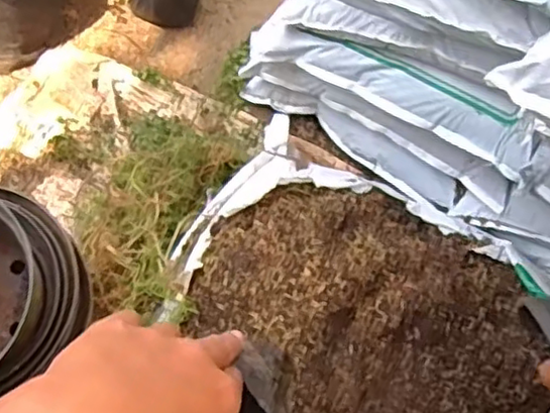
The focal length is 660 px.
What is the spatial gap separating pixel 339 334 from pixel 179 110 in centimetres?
34.5

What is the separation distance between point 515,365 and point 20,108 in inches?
24.31

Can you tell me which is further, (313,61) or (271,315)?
(313,61)

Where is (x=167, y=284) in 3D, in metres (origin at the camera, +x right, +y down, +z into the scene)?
(-0.103, 0.072, 0.623)

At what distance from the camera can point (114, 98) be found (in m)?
0.81

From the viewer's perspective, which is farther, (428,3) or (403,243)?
(403,243)

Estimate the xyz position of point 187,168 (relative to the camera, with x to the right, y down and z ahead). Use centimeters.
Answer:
(-9.8, -4.3, 71.8)

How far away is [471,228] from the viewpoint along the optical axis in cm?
76.0

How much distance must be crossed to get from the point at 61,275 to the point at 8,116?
1.114 ft

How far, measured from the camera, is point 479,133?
67.0 cm

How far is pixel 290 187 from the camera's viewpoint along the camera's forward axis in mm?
699

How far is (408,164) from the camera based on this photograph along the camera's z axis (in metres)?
0.80

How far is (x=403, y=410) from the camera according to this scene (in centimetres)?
61.9

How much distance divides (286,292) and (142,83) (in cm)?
35.1

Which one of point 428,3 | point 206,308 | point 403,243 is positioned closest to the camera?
point 428,3

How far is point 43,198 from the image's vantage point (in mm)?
750

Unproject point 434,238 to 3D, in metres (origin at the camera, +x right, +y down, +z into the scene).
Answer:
(0.176, 0.034, 0.750)

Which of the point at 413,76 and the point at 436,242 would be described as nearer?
the point at 413,76

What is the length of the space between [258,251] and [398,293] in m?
0.14

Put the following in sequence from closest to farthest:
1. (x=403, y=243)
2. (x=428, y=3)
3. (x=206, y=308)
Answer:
(x=428, y=3) → (x=206, y=308) → (x=403, y=243)

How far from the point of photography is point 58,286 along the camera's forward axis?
1.709 ft

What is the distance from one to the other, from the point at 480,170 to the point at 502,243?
3.34 inches

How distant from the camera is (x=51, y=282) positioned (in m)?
0.52
